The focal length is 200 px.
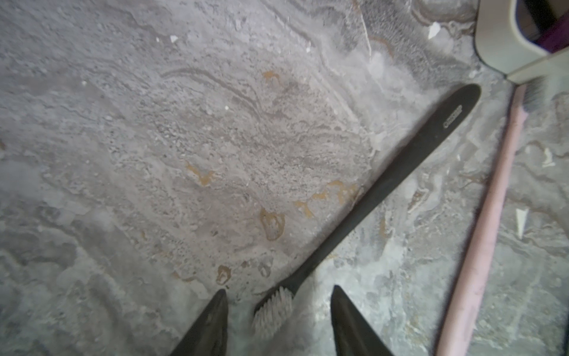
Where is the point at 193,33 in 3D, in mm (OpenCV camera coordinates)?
(-45, -73, 104)

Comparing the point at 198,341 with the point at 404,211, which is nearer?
the point at 198,341

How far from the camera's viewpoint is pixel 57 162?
0.09 meters

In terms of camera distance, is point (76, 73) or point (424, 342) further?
point (424, 342)

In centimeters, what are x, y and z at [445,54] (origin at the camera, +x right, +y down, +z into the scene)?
(10.9, -7.8, 13.0)

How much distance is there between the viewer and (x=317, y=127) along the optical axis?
0.11 metres

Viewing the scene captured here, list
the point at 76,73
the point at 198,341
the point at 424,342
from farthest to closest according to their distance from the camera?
the point at 424,342 → the point at 76,73 → the point at 198,341

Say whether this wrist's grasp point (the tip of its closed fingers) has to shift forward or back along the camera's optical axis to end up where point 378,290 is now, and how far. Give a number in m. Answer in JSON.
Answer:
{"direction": "forward", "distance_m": 0.017}

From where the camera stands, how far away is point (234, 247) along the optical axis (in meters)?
0.10

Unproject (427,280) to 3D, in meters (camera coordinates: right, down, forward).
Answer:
(0.088, 0.055, 0.118)

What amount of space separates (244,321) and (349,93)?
0.13 meters

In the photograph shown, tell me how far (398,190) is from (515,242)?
91 mm

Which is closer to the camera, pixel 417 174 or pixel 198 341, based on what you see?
pixel 198 341

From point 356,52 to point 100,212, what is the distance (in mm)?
157

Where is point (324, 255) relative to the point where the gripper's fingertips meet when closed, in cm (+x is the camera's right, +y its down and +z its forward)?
(2.4, -1.3, 1.2)

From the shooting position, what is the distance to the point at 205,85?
10.3 cm

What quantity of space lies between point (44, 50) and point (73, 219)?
74 millimetres

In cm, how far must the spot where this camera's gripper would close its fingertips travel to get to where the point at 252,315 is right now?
1.9

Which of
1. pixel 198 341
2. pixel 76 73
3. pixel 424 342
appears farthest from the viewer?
pixel 424 342

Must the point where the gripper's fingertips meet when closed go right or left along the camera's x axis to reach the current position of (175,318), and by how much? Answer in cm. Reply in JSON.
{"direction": "left", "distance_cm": 4.9}

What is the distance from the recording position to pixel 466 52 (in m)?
0.13

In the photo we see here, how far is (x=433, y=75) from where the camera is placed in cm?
12.8

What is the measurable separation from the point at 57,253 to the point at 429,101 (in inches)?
8.33

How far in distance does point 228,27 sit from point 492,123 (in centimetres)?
17.7

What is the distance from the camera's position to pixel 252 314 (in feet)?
0.33

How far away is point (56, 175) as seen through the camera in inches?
3.54

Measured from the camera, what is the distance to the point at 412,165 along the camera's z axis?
0.12 meters
